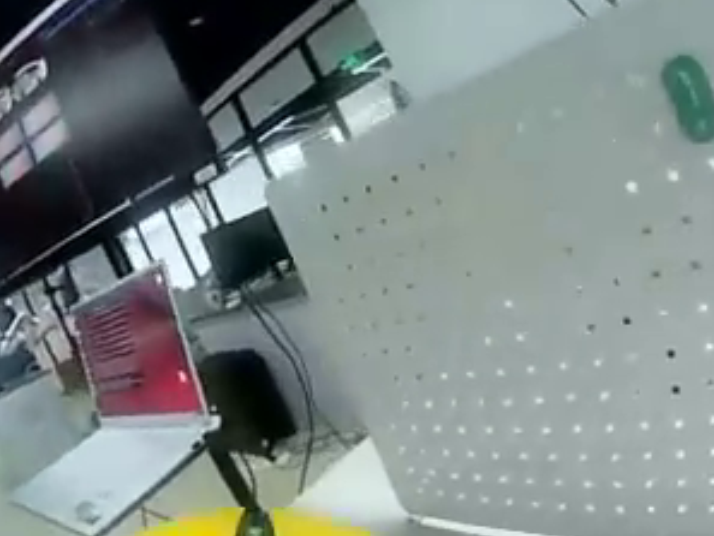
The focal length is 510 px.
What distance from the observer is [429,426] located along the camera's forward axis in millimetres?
425

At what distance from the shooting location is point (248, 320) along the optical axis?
9.095 ft

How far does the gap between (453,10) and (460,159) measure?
2642 mm

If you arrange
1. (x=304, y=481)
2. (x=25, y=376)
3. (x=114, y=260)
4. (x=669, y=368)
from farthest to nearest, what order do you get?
(x=25, y=376) > (x=304, y=481) > (x=114, y=260) > (x=669, y=368)

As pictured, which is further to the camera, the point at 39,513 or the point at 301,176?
the point at 39,513

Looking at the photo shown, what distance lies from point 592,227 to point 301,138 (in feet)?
14.42

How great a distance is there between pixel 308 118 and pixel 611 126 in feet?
14.08

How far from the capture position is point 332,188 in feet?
1.29

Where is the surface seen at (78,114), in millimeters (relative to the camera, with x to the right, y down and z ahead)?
(-366, -212, 588)

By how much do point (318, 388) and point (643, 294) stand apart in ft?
8.41

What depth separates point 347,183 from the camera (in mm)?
380

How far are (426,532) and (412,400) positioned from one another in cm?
16.2

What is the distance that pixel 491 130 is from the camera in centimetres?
29.3

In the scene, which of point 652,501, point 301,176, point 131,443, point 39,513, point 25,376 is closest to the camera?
point 652,501

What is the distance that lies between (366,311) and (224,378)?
7.824 feet

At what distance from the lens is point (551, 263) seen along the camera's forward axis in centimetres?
30.2

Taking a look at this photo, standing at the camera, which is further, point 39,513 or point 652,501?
point 39,513

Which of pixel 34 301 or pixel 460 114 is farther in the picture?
pixel 34 301

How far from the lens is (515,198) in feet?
0.99

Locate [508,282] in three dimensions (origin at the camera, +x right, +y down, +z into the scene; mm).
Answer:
(101, 9, 327)

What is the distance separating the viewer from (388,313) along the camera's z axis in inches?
16.01

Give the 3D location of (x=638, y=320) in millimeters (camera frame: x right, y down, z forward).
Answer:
(174, 31, 276)

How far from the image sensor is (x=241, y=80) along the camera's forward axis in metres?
4.49
